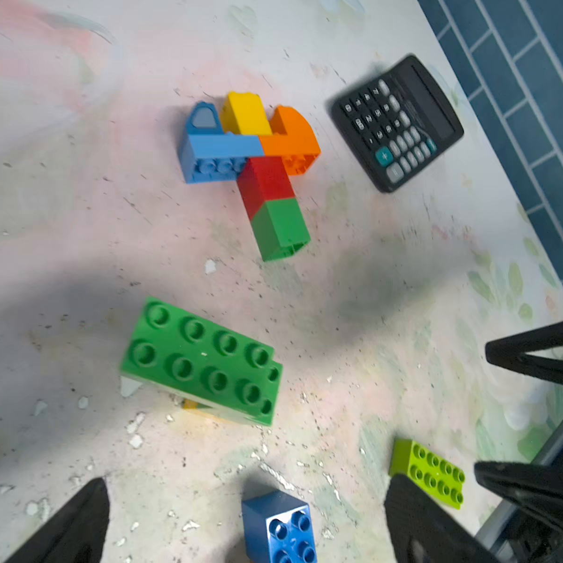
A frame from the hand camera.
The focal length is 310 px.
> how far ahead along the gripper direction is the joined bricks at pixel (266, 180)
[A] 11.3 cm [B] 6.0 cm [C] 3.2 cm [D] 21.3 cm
D
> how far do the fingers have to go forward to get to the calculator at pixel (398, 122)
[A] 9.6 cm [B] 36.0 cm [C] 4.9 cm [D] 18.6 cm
B
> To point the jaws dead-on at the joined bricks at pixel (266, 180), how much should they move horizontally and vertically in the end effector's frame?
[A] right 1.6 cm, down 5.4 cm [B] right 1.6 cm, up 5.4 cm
B
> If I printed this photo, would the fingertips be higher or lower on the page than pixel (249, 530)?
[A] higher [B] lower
A
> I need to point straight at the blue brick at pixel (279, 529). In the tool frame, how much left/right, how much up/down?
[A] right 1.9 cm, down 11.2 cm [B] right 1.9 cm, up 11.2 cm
A
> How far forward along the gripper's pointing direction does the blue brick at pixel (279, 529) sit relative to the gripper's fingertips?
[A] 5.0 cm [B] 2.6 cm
A
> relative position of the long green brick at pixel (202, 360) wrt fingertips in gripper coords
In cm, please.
left 2.0 cm, up 0.5 cm, forward 4.9 cm
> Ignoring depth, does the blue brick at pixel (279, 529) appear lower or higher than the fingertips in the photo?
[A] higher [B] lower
B
